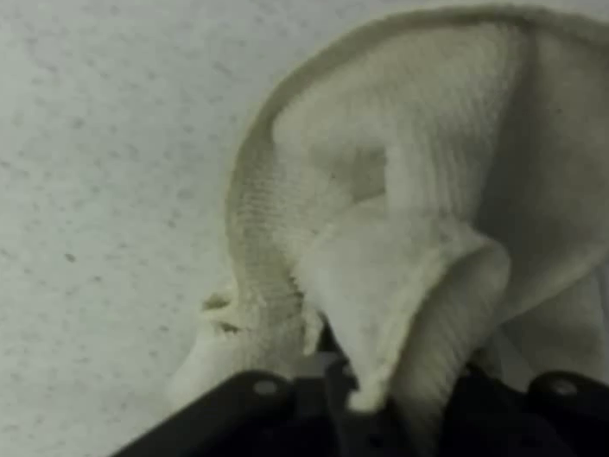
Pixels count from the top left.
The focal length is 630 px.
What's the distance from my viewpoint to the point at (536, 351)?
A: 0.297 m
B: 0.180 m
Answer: B: 0.180 m
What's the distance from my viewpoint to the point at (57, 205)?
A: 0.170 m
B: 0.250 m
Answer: A: 0.170 m
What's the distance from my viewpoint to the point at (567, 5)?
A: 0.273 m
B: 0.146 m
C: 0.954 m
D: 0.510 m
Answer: B: 0.146 m
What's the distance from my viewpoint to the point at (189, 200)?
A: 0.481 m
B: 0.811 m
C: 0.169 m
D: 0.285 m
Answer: C: 0.169 m
